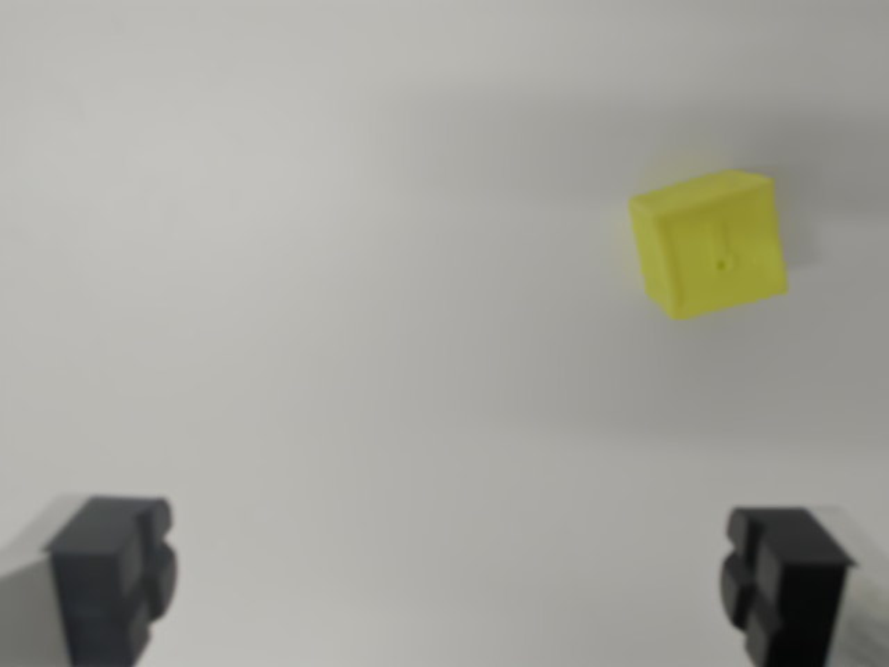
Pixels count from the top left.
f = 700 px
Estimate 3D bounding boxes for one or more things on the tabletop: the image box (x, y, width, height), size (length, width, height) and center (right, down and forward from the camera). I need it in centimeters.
- yellow cube: [629, 171, 159, 147], [5.9, 5.8, 5.0], [12.6, -4.6, 34.8] cm

